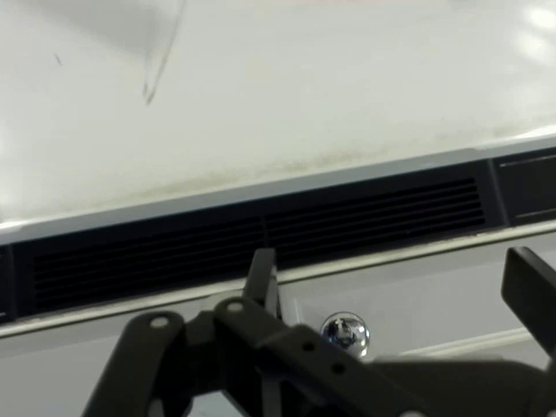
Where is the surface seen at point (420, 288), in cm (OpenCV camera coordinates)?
(9.3, 5.2, 27.0)

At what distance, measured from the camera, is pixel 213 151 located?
27.1 cm

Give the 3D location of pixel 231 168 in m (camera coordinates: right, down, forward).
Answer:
(-0.030, -0.026, 0.281)

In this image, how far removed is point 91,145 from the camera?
0.837ft

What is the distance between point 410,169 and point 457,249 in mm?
62

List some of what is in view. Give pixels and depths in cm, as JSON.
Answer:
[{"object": "round chrome cabinet knob", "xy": [346, 333], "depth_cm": 26.6}, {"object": "white cabinet door", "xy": [420, 301], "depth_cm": 26.8}]

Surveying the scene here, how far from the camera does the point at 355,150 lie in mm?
282

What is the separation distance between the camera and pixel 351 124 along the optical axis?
26.9 centimetres

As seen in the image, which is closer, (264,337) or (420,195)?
(264,337)

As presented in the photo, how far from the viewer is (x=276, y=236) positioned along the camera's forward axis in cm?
28.4

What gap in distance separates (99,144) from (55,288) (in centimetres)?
10.2

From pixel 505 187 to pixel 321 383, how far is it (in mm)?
252

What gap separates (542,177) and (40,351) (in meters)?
0.359

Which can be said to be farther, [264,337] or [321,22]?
[321,22]

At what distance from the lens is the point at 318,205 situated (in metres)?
0.285

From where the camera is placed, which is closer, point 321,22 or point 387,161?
point 321,22

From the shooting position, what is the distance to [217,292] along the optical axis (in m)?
0.287

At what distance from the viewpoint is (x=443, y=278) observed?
27.0 cm
